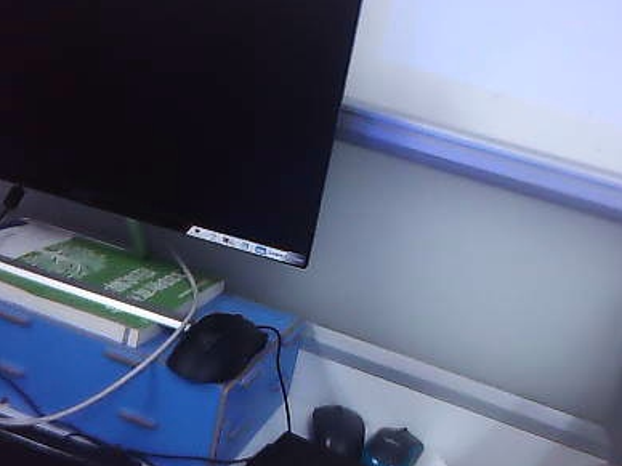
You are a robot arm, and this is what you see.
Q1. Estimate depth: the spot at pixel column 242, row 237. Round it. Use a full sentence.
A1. Along the camera's viewing axis, the spot at pixel column 242, row 237 is 0.79 m out.

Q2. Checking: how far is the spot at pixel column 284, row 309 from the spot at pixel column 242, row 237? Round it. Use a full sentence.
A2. The distance of the spot at pixel column 284, row 309 from the spot at pixel column 242, row 237 is about 0.15 m.

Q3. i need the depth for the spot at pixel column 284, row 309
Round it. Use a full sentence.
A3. The spot at pixel column 284, row 309 has a depth from the camera of 0.90 m.

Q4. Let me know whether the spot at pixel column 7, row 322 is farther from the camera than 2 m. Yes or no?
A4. No.

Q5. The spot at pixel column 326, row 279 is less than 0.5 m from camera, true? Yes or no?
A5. No.

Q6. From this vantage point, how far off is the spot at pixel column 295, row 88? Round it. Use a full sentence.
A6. The depth of the spot at pixel column 295, row 88 is 0.72 m.

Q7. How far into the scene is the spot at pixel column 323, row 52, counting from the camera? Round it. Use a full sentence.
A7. The spot at pixel column 323, row 52 sits 0.70 m from the camera.

